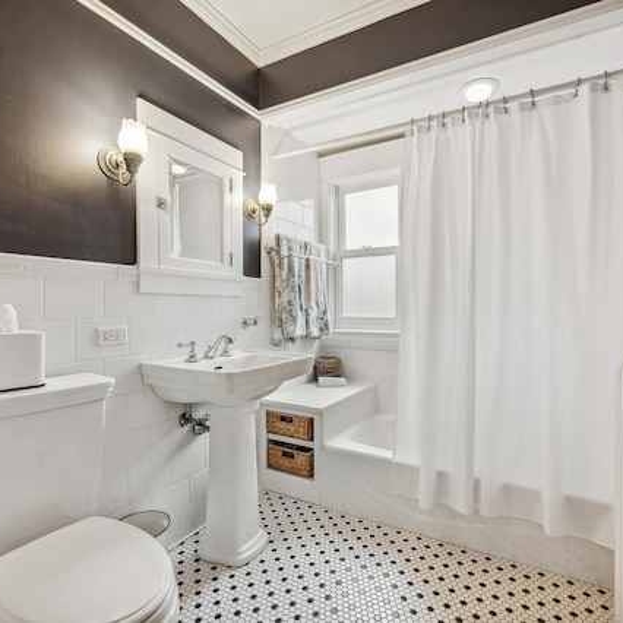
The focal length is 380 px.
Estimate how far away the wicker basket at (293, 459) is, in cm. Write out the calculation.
Edge pixels: (266, 454), (314, 464)
Physical size ≈ 28.1 cm
Apparent size = sqrt((314 - 266)^2 + (464 - 454)^2) = 49 px
Distance from the camera = focal length * physical size / apparent size = 380 * 28.1 / 49 = 217.9 cm
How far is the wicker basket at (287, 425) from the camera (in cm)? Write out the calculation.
Edge pixels: (266, 421), (314, 430)
Physical size ≈ 28.3 cm
Apparent size = sqrt((314 - 266)^2 + (430 - 421)^2) = 49 px
Distance from the camera = focal length * physical size / apparent size = 380 * 28.3 / 49 = 219.5 cm
